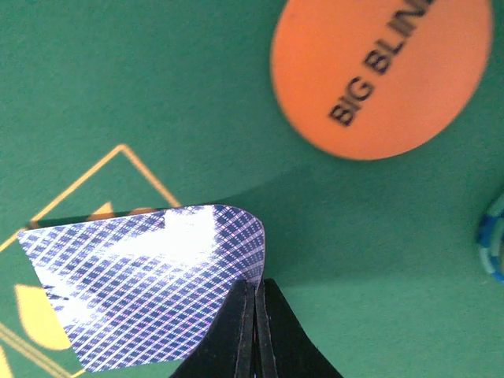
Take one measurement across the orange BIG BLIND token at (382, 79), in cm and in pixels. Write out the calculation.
True size ≈ 4.9 cm
Edge pixels: (272, 79), (479, 79)
Apparent size = 479 − 272 = 207 px
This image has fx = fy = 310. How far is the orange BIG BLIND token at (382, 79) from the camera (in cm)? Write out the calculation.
Distance = focal length × true size ÷ apparent size = 310 × 4.9 ÷ 207 = 7.3 cm
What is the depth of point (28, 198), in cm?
9.2
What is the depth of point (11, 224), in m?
0.10
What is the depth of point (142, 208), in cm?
9.2
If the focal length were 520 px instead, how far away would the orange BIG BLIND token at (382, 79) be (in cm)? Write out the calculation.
Distance = focal length × true size ÷ apparent size = 520 × 4.9 ÷ 207 = 12.3 cm
